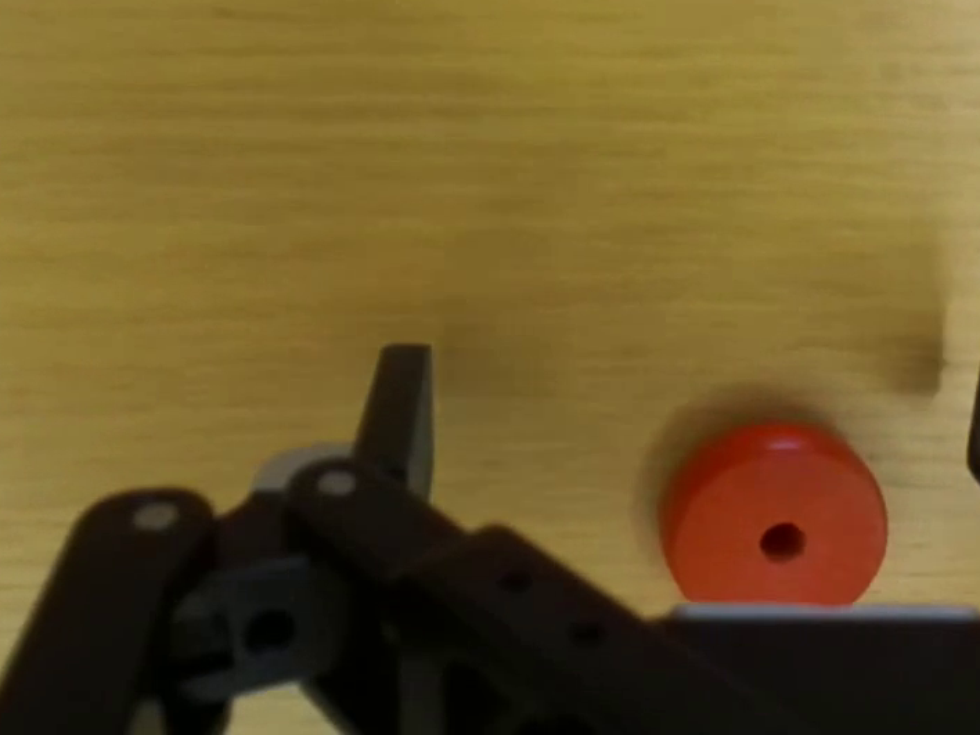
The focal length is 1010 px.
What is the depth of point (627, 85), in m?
0.156
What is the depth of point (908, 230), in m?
0.164
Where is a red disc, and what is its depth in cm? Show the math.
Pixel: (771, 522)
Edge pixels: (662, 511), (886, 515)
Span in pixels = sqrt((886 - 662)^2 + (515 - 511)^2) = 224 px
True span: about 3.7 cm
Depth = focal length * true span / span in pixels = 1010 * 3.7 / 224 = 16.7 cm
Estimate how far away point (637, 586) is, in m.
0.183
